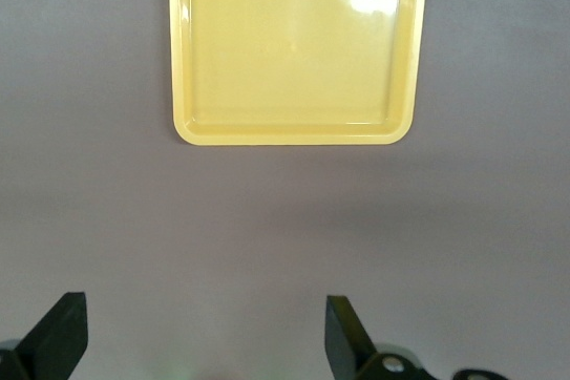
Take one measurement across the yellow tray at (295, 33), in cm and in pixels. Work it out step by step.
Real span ≈ 33.3 cm
Edge pixels: (171, 41), (419, 41)
Span in pixels = 419 - 171 = 248 px
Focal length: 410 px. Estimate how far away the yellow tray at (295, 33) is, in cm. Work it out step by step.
Depth = focal length × real span / span in pixels = 410 × 33.3 / 248 = 55.1 cm
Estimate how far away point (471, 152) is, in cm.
61.1
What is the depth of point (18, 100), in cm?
57.1
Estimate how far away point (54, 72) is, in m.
0.564
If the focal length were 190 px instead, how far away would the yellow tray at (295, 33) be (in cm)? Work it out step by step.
Depth = focal length × real span / span in pixels = 190 × 33.3 / 248 = 25.5 cm
